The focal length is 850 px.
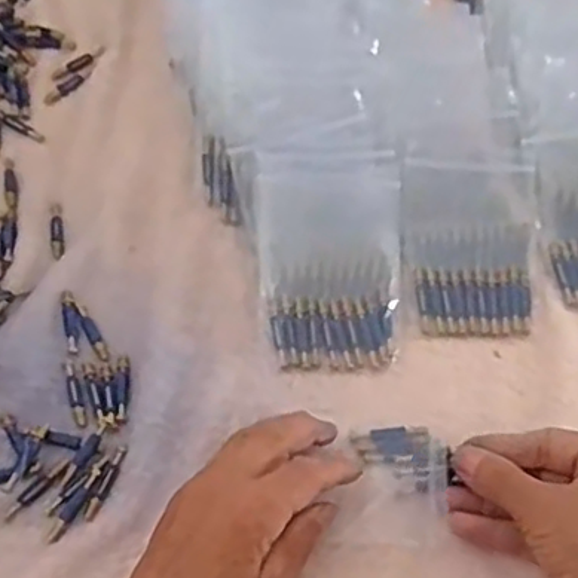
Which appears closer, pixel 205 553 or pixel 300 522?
pixel 205 553

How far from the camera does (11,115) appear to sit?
0.570 m

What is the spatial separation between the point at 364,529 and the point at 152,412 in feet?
0.409

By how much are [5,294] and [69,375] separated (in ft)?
0.210

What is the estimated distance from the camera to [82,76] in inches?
23.47

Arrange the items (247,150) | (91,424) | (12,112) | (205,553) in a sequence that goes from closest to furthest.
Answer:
(205,553) → (91,424) → (247,150) → (12,112)

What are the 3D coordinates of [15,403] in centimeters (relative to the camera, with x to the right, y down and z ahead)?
(-14.1, 6.0, 43.7)

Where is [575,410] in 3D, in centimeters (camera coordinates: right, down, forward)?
(15.3, 6.5, 44.5)

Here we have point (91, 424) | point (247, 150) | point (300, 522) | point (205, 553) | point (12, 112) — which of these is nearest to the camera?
point (205, 553)

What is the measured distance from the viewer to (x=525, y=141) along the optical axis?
51.5cm

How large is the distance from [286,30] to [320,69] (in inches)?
1.34

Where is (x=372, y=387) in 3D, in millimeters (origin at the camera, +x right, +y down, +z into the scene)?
(45, 53, 451)

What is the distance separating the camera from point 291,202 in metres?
0.483

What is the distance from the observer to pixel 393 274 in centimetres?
48.5

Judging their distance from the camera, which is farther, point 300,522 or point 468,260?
point 468,260

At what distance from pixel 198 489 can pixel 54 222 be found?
22.1 cm

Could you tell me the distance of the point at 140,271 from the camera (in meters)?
0.495

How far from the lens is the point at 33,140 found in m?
0.560

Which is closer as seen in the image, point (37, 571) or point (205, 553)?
point (205, 553)

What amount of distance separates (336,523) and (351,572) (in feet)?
0.079

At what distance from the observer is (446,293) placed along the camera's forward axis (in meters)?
0.483

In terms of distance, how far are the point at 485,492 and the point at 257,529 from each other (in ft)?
0.373

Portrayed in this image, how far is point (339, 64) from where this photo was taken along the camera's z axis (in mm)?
509
